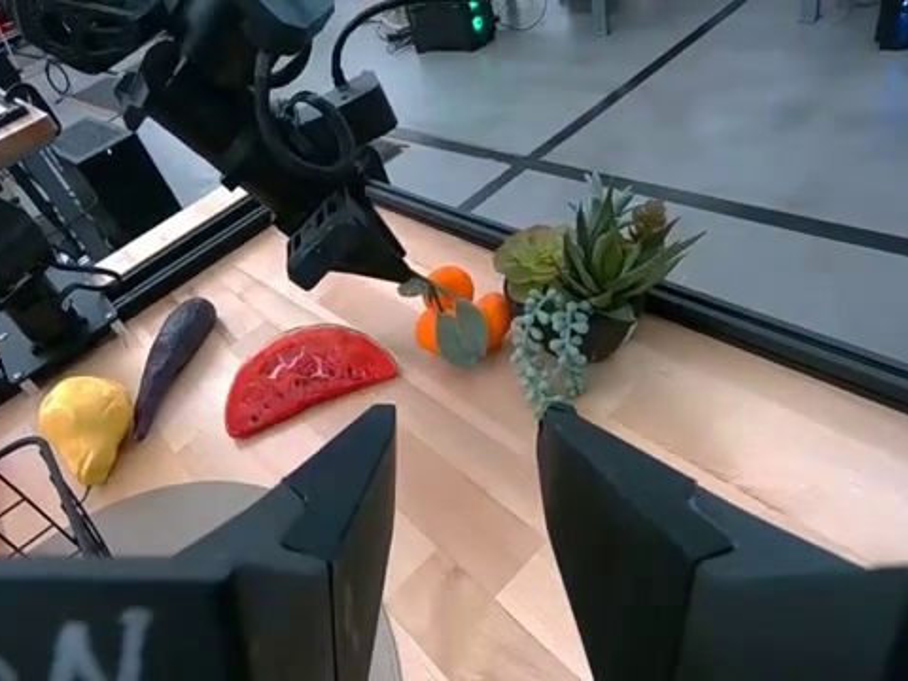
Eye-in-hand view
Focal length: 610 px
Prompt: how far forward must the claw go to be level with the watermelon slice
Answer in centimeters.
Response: 37.9 centimetres

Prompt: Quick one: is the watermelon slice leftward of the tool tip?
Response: yes

